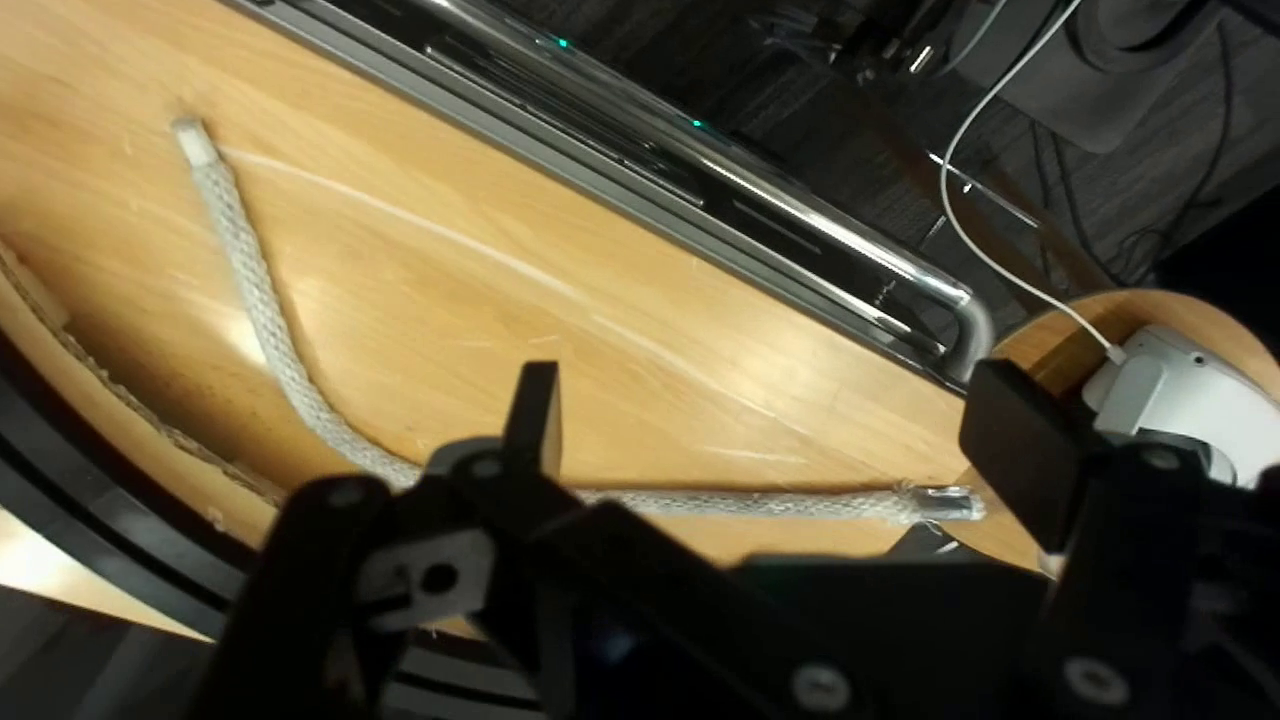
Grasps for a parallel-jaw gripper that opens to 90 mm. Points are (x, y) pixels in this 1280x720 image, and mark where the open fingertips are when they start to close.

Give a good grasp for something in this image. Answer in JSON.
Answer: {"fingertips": [[206, 233], [269, 224]]}

